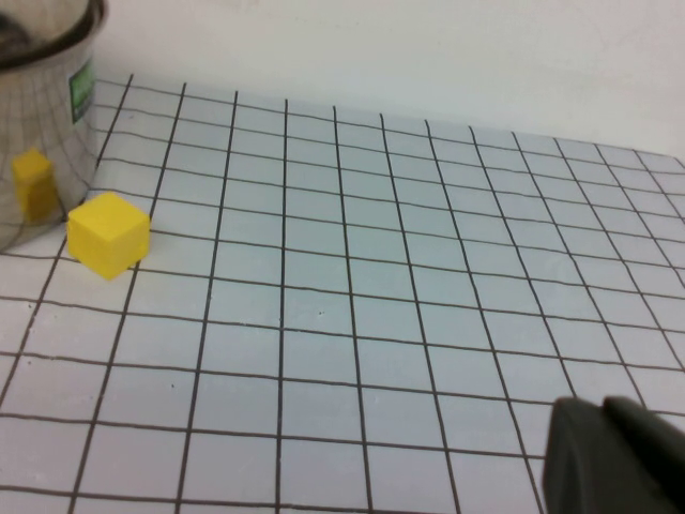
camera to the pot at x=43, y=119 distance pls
about 384 mm
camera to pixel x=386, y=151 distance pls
about 645 mm
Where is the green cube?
The cube is yellow, not green.
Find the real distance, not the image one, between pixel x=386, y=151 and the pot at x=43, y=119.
about 343 mm
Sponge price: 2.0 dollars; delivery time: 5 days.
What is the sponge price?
2.0 dollars
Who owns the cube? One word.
Unknown
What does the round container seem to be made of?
It seems to be made of shiny metal.
